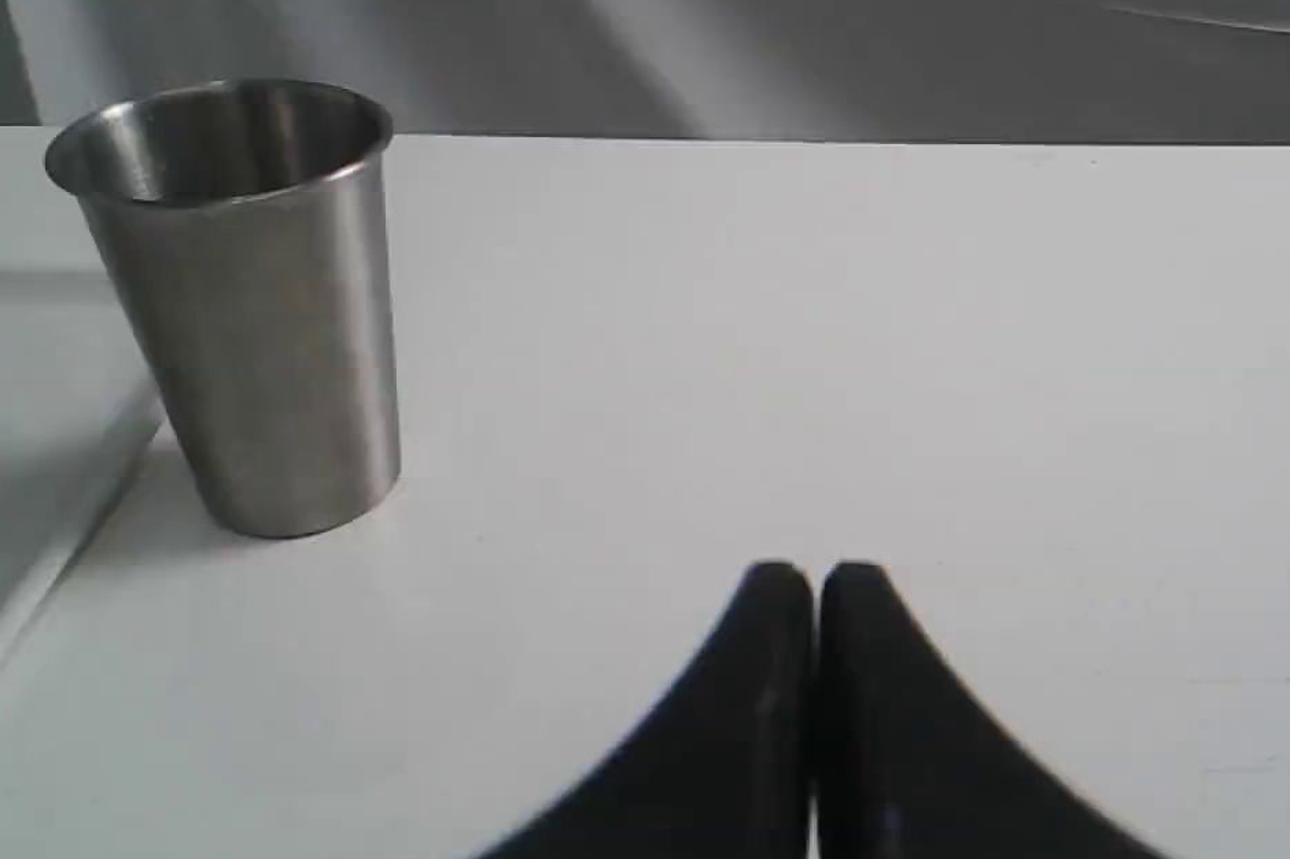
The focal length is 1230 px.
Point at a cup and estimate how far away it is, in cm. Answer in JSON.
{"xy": [247, 312], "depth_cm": 34.2}
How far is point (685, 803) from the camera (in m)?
0.075
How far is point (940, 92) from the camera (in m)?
1.050
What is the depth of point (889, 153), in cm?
70.2
